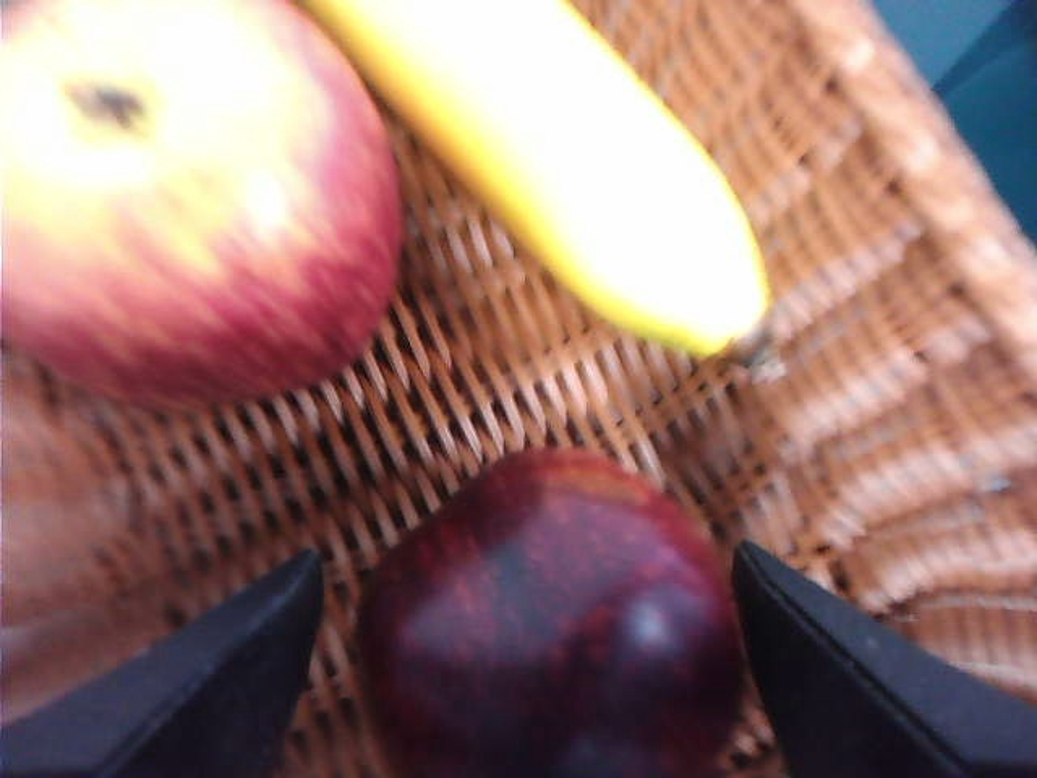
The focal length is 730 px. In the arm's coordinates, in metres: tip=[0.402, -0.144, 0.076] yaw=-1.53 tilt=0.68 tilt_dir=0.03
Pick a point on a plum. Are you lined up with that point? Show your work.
Plum: pixel (550, 623)
Spot straight below the gripper: (536, 566)
Error right in the image ≈ 0.002 m
Error up in the image ≈ -0.010 m
Image right, in the arm's axes = (cos(yaw), sin(yaw)) = (cos(-1.53), sin(-1.53)) = (0.041, -0.999)
Image up, in the arm's axes = (-sin(yaw), cos(yaw)) = (0.999, 0.041)
Move = error right × image right + error up × image up = 0.002 × (0.041, -0.999) + (-0.010) × (0.999, 0.041) = (-0.010, -0.002) m
Target = tip + move = (0.402, -0.144) + (-0.010, -0.002) = (0.392, -0.146) m
Length of the move = √((-0.010)² + (-0.002)²) = 0.010 m
Lined up (within 0.02 m)? 0.010 < 0.02, so yes
